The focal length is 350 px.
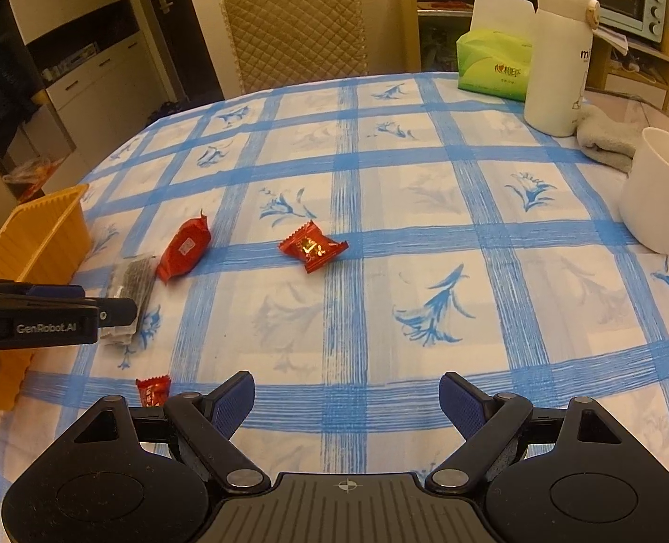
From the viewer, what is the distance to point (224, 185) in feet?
1.147

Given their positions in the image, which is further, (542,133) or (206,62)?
(206,62)

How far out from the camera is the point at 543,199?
0.866ft

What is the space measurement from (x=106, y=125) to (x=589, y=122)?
2702 mm

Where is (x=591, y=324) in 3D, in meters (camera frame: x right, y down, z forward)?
(0.170, 0.032, 0.185)

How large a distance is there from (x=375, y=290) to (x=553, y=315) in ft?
0.400

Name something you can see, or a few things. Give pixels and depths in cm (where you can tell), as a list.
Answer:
- white cup (666, 203)
- grey cloth (606, 137): 27.1 cm
- white bottle (559, 63): 26.5 cm
- green tissue box (493, 66): 37.1 cm
- quilted chair (296, 25): 89.6 cm

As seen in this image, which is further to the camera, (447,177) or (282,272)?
(447,177)

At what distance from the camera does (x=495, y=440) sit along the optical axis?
66mm

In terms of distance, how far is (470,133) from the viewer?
1.128 ft

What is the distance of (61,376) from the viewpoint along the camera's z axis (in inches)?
9.12

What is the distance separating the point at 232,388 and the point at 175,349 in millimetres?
147

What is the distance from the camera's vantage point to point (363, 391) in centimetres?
19.1

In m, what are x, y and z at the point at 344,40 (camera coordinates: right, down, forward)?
(0.025, -0.728, 0.928)

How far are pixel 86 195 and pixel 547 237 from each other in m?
0.589

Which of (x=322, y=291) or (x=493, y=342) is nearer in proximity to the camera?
(x=493, y=342)

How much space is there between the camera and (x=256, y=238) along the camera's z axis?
0.288 metres

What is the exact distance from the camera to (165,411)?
0.267ft
